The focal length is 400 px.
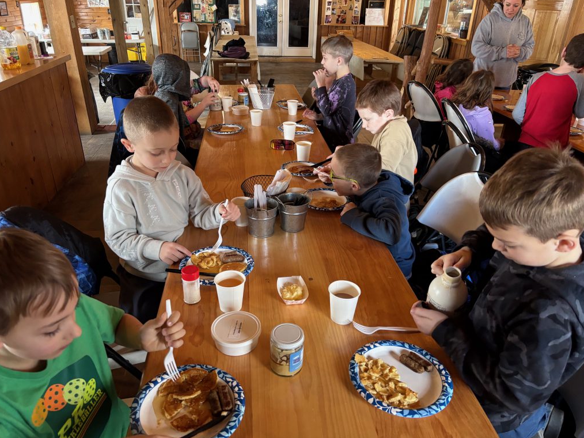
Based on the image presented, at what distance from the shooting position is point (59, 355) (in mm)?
941

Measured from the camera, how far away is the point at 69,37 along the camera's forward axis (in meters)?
4.77

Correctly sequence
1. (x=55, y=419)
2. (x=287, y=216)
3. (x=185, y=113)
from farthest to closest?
1. (x=185, y=113)
2. (x=287, y=216)
3. (x=55, y=419)

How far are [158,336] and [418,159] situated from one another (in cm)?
281

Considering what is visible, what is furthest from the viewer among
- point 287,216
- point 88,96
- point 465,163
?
point 88,96

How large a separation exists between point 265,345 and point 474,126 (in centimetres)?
303

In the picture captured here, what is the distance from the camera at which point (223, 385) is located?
3.12 ft

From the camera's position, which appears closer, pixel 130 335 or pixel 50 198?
pixel 130 335

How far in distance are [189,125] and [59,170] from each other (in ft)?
4.97

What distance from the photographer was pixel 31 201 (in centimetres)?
337

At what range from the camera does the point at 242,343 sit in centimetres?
105

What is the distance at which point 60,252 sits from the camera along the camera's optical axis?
869 millimetres

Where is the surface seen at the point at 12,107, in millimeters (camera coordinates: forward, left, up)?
(3104, 2149, 856)

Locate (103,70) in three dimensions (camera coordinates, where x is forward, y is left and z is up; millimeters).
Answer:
(4346, 2035, 1603)

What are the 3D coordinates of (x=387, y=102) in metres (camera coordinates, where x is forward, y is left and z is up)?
(2.37, -0.56, 0.69)

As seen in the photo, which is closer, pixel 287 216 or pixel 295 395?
pixel 295 395

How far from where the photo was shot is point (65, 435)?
0.96 metres

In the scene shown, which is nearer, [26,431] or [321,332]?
[26,431]

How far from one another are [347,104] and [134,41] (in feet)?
25.8

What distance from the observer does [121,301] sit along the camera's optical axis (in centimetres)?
170

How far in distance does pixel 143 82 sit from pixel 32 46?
40.4 inches

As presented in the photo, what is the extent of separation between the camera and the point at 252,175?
2.21m

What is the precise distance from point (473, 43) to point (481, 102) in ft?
5.88
